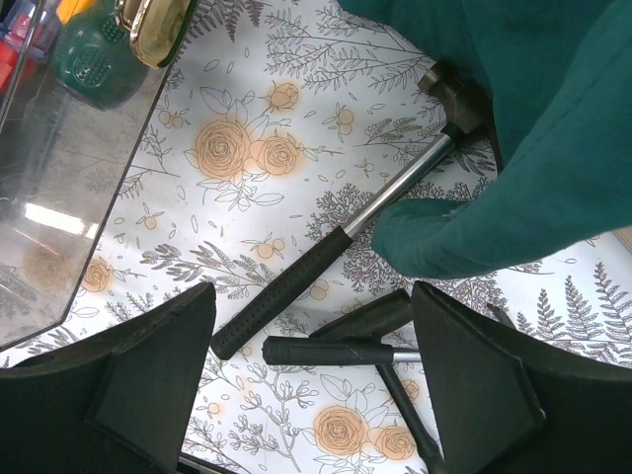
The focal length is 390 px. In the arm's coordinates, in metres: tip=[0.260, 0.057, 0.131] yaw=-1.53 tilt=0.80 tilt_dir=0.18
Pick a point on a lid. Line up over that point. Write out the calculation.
Lid: at (161, 22)
Where the gripper would land: (338, 257)
Error right in the image ≈ -0.055 m
Error up in the image ≈ 0.100 m
Image right, in the arm's axes = (cos(yaw), sin(yaw)) = (cos(-1.53), sin(-1.53)) = (0.041, -0.999)
Image up, in the arm's axes = (-sin(yaw), cos(yaw)) = (0.999, 0.041)
Move = error right * image right + error up * image up = -0.055 * (0.041, -0.999) + 0.100 * (0.999, 0.041) = (0.098, 0.059) m
New position = tip + move = (0.260, 0.057) + (0.098, 0.059) = (0.358, 0.116) m
Length of the move = sqrt(0.098^2 + 0.059^2) = 0.114 m
Lined up before the move (within 0.02 m)? 0.114 >= 0.02, so no
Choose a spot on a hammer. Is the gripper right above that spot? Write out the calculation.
Hammer: at (439, 83)
Where the gripper would land: (338, 257)
Error right in the image ≈ 0.062 m
Error up in the image ≈ 0.107 m
Image right, in the arm's axes = (cos(yaw), sin(yaw)) = (cos(-1.53), sin(-1.53)) = (0.041, -0.999)
Image up, in the arm's axes = (-sin(yaw), cos(yaw)) = (0.999, 0.041)
Move = error right * image right + error up * image up = 0.062 * (0.041, -0.999) + 0.107 * (0.999, 0.041) = (0.109, -0.058) m
New position = tip + move = (0.260, 0.057) + (0.109, -0.058) = (0.369, -0.001) m
Length of the move = sqrt(0.109^2 + (-0.058)^2) = 0.123 m
Lined up (within 0.02 m)? 0.123 >= 0.02, so no
